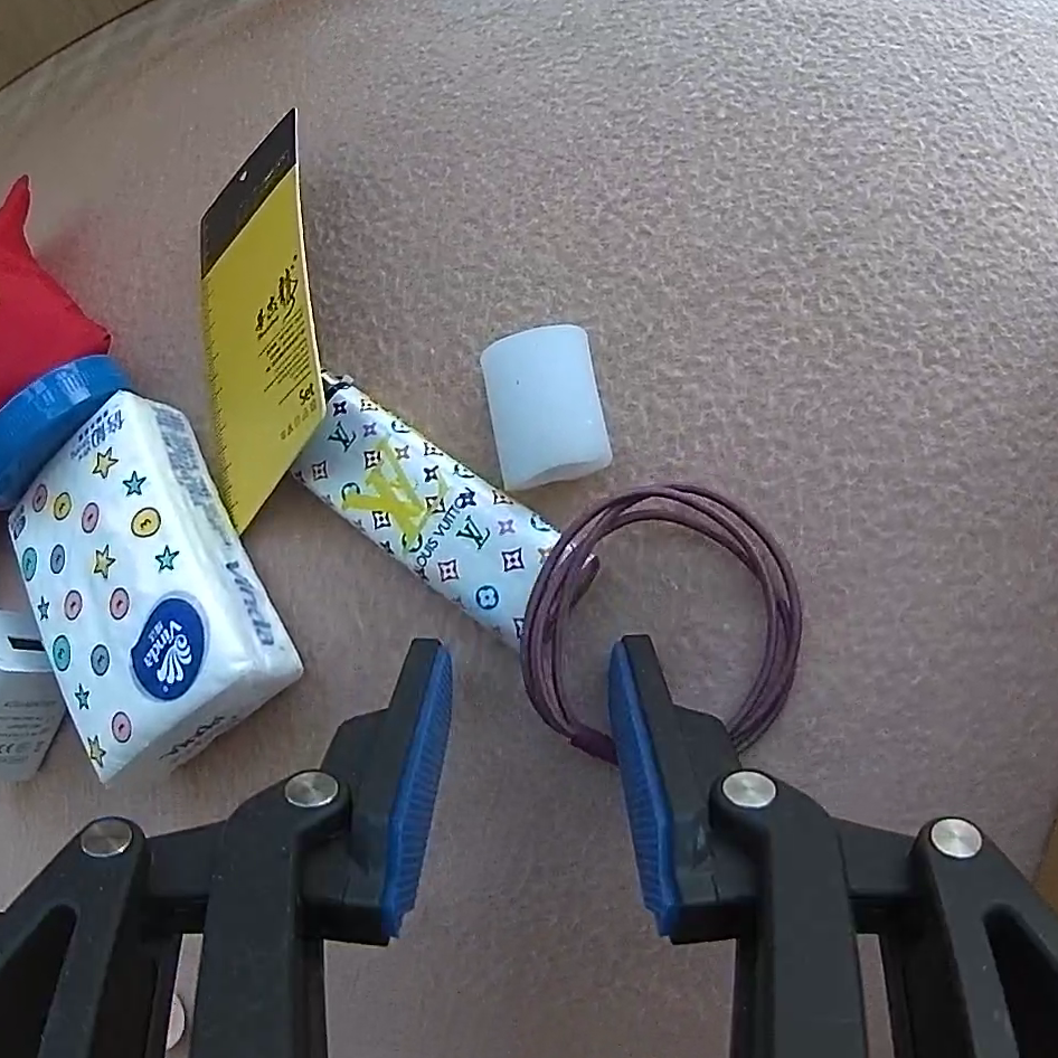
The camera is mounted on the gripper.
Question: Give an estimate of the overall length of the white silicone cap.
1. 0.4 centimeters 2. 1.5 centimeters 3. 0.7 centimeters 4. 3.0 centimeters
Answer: 4

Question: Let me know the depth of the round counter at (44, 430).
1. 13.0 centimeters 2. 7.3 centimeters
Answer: 1

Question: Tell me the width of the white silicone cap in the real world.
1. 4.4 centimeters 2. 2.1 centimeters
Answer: 2

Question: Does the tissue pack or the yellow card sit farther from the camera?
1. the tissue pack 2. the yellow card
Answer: 2

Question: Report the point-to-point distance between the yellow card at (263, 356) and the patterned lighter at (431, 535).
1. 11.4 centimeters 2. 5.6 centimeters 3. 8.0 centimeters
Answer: 2

